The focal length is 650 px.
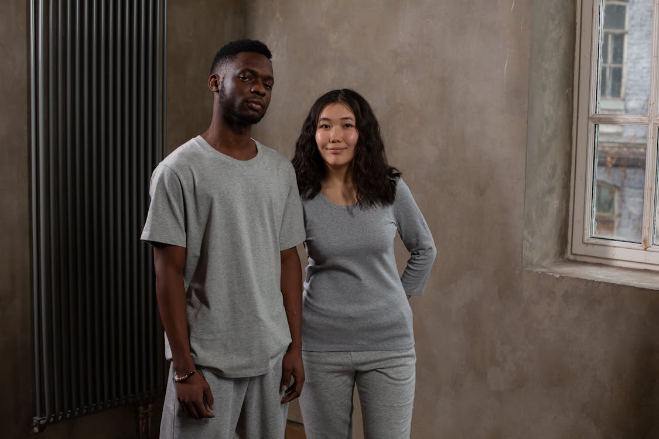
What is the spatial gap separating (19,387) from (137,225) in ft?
2.69

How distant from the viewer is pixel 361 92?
9.52ft

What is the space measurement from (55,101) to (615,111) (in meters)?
2.16

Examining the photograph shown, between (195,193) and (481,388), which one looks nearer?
(195,193)

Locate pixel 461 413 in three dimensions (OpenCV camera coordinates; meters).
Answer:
(0.54, 0.79, 2.65)

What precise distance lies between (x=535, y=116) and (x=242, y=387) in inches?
59.8

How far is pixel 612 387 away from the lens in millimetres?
2205

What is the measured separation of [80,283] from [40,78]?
0.84m

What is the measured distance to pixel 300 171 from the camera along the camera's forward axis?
1877 millimetres

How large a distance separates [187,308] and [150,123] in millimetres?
1576

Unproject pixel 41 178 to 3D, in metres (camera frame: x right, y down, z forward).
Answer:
(-1.14, -0.16, 2.56)

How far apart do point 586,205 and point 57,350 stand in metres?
2.18

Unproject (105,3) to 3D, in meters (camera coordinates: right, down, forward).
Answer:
(-0.94, -0.91, 2.72)

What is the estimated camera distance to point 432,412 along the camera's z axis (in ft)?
9.01

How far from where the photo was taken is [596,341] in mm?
2232

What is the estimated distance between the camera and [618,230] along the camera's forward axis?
95.0 inches

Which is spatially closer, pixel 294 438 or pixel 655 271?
pixel 655 271

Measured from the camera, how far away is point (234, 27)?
3.37 m

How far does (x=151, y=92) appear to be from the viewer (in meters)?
2.89

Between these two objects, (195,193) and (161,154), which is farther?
(161,154)

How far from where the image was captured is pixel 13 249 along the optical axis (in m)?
2.63

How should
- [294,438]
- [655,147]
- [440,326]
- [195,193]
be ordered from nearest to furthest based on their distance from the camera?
[195,193] < [655,147] < [440,326] < [294,438]

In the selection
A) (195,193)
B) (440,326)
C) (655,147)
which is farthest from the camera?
(440,326)
